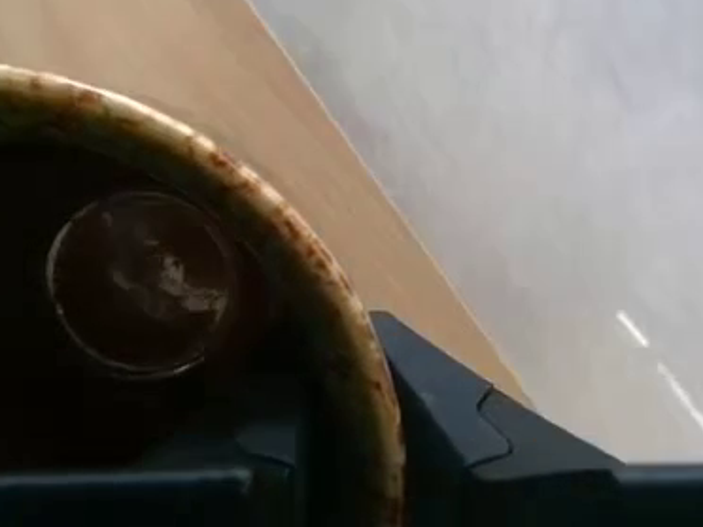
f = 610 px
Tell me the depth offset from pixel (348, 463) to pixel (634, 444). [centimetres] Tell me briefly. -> About 25.7 centimetres further away.
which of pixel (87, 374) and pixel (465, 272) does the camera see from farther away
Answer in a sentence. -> I think pixel (465, 272).
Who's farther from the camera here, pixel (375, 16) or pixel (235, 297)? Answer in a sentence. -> Pixel (375, 16) is the farther one.
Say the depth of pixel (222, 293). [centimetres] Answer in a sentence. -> Its depth is about 15.2 centimetres.
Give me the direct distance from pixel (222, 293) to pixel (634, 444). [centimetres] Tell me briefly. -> 26.9 centimetres
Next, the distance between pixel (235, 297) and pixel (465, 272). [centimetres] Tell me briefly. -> ~22.2 centimetres
